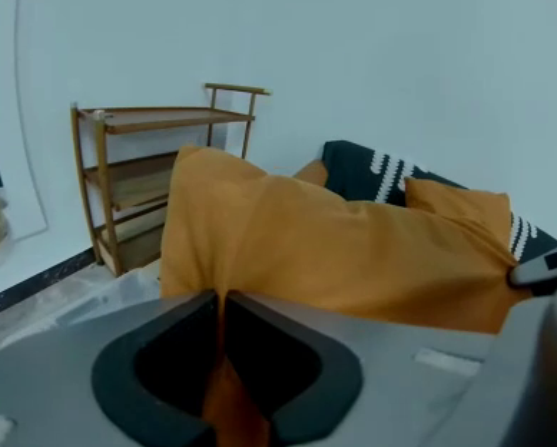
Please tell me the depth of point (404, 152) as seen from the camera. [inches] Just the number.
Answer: 34.9
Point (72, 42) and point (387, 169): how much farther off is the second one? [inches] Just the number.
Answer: 23.0
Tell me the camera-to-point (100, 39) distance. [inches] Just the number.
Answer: 14.5
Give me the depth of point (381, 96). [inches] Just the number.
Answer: 32.1
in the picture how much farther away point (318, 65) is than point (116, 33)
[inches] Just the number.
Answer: 16.8
